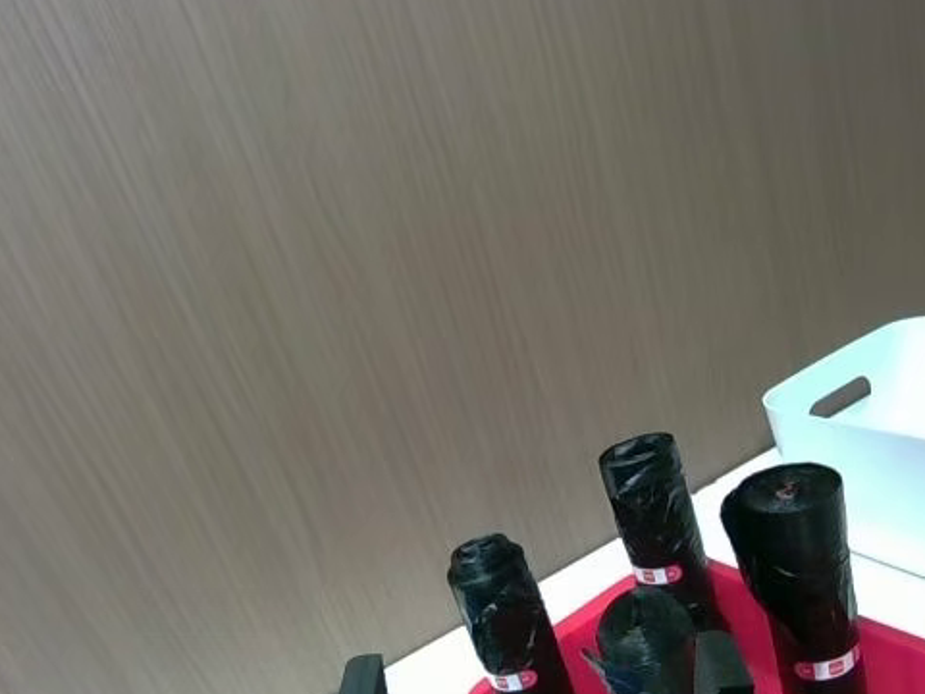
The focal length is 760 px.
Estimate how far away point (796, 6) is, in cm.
66.3
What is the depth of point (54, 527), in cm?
47.9
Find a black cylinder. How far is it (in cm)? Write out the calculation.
Location: (492, 583)
Endpoints: (489, 679), (560, 651)
Size in the image = √((560 - 489)² + (679 - 651)²) = 76 px
Real size ≈ 4.1 cm
Depth = focal length · real size / size in the image = 760 · 4.1 / 76 = 41.0 cm
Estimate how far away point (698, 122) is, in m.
0.640
